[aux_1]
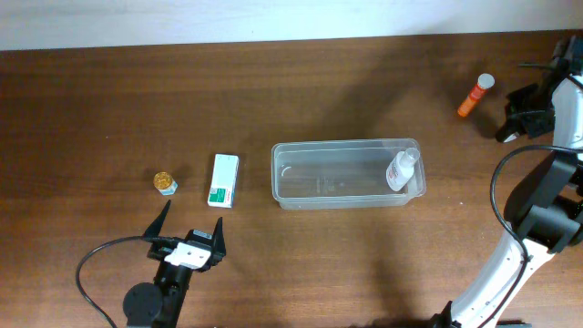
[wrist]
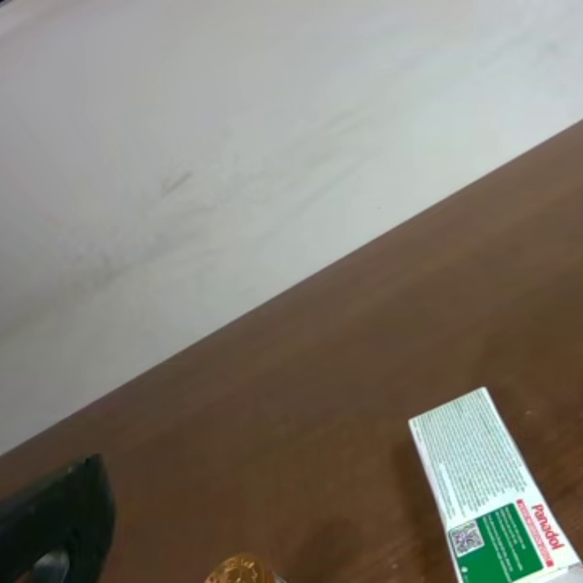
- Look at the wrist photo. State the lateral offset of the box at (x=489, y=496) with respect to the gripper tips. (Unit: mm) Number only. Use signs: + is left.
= -57
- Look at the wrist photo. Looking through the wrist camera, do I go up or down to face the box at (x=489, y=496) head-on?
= down
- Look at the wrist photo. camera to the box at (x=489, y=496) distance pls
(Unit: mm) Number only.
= 252
